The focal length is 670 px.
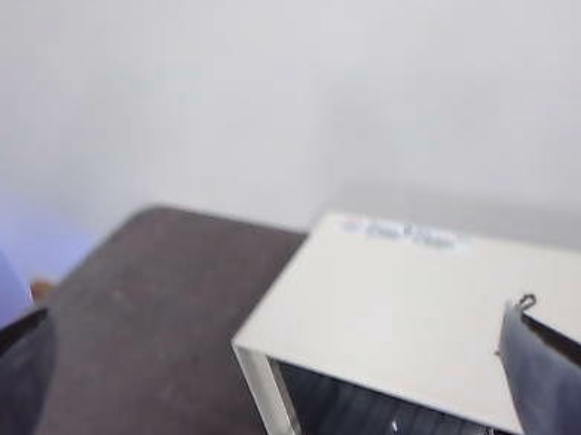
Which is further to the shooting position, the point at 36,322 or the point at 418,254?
the point at 418,254

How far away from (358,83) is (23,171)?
2.655 ft

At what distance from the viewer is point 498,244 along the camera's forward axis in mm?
642

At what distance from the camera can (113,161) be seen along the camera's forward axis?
116.0cm

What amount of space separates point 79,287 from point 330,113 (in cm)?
48.1

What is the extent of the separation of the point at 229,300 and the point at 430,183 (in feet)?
1.050

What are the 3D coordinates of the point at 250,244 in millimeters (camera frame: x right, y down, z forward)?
(-62, 41, 1030)

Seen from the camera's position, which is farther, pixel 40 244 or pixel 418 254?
pixel 40 244

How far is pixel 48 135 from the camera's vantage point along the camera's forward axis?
120.6 centimetres

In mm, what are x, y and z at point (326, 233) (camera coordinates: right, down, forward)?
(38, 17, 708)

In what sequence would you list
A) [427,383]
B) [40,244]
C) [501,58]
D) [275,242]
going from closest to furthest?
[427,383]
[501,58]
[275,242]
[40,244]

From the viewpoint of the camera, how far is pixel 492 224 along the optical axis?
0.849 meters

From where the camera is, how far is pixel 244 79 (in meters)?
0.893

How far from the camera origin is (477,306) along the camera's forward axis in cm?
58.6

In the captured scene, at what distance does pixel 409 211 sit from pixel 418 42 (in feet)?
0.820

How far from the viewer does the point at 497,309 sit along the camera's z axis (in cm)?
57.9

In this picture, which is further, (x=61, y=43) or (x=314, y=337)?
(x=61, y=43)

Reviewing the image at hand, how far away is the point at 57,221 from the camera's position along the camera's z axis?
1.393 m

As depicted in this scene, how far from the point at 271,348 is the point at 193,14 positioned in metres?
0.475

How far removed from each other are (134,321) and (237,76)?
372mm

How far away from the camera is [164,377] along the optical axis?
858 millimetres

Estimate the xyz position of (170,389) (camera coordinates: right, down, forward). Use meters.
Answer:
(-0.150, 0.215, 0.842)

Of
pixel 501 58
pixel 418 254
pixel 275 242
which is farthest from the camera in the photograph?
pixel 275 242
